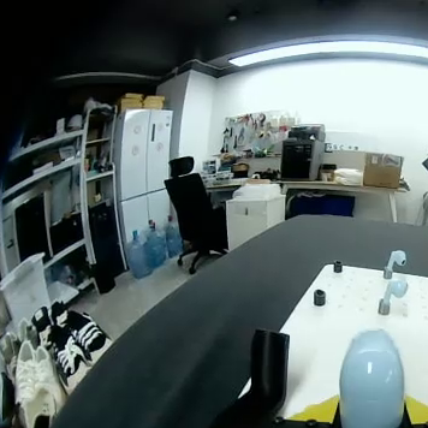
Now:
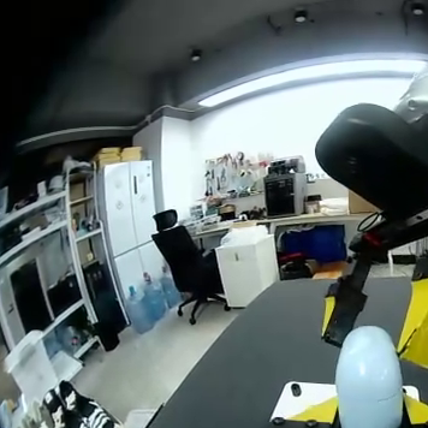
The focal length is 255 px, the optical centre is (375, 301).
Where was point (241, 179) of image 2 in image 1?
[258, 140]
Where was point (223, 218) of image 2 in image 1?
[235, 175]
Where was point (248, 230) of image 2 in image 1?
[261, 186]
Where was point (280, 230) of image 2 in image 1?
[291, 193]
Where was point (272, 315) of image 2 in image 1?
[302, 231]
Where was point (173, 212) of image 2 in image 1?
[190, 159]
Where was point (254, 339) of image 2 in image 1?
[286, 243]
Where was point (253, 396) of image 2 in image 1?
[288, 274]
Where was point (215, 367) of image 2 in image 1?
[246, 256]
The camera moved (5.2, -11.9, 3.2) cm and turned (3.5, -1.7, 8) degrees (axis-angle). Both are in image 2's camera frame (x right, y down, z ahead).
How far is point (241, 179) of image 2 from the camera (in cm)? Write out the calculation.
In image 1: (258, 140)
Lens distortion: too large to triangulate
Depth ~ 267.3 cm
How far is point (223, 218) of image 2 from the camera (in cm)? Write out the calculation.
In image 1: (235, 175)
Lens distortion: too large to triangulate
Depth ~ 274.0 cm
